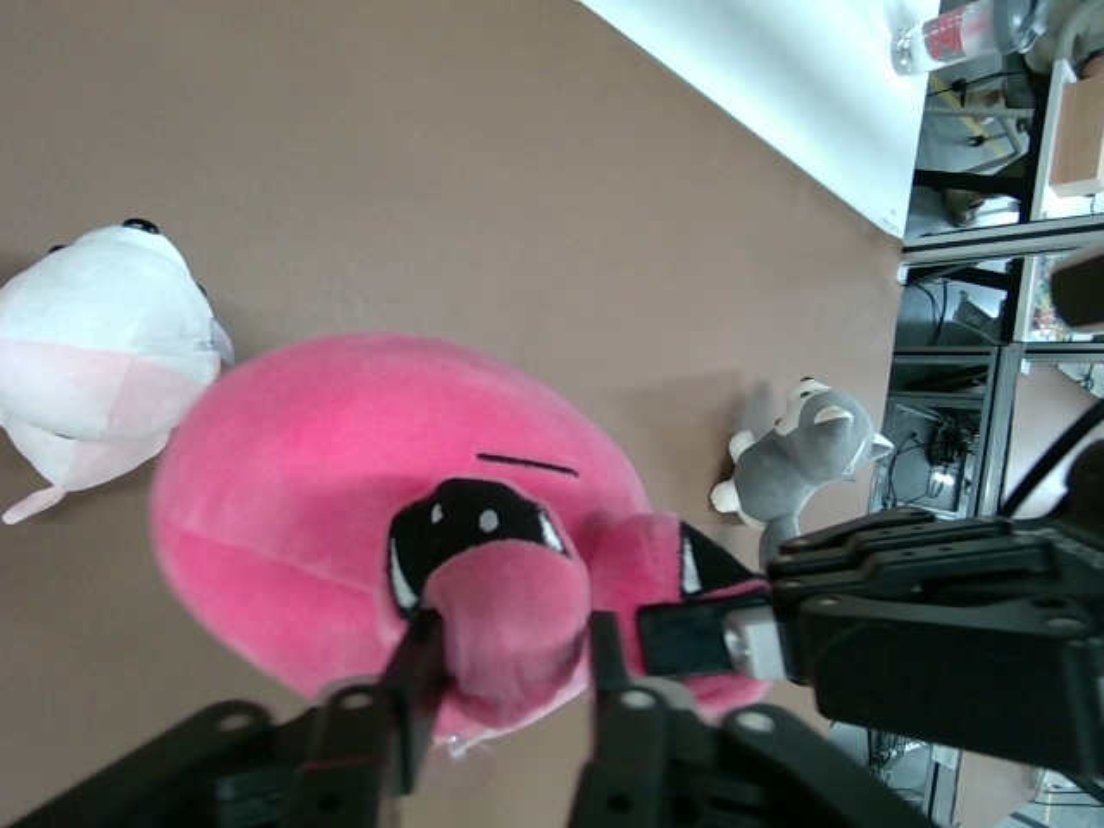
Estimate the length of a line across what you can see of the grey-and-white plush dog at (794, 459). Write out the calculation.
Physical size ≈ 19.2 cm
Edges: (737, 513), (857, 401)
Apparent size = √((857 − 737)² + (513 − 401)²) = 164 px
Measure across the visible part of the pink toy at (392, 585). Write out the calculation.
Physical size ≈ 12.2 cm
Edges: (295, 689), (567, 402)
Apparent size = √((567 − 295)² + (689 − 402)²) = 395 px
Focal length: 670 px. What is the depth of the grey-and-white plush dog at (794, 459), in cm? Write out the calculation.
Distance from the camera = focal length × physical size / apparent size = 670 × 19.2 / 164 = 78.4 cm
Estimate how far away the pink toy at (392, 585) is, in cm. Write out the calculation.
Distance from the camera = focal length × physical size / apparent size = 670 × 12.2 / 395 = 20.7 cm
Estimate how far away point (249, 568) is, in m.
0.18
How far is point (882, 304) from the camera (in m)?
1.09
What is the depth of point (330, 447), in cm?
19.1
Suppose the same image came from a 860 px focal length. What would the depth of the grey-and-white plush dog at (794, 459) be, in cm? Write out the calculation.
Distance from the camera = focal length × physical size / apparent size = 860 × 19.2 / 164 = 100.7 cm
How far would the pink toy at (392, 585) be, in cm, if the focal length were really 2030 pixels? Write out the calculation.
Distance from the camera = focal length × physical size / apparent size = 2030 × 12.2 / 395 = 62.7 cm
